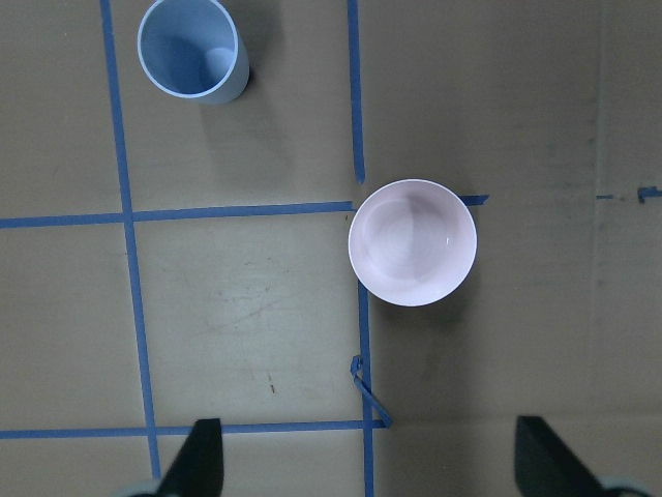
i need the depth for the surface at x=408, y=266 That's 49.2 centimeters.
Is the separation between the surface at x=637, y=285 and the camera under 20 centimeters? No
Depth of the surface at x=14, y=400 from the viewer? I'd estimate 52.7 centimeters.
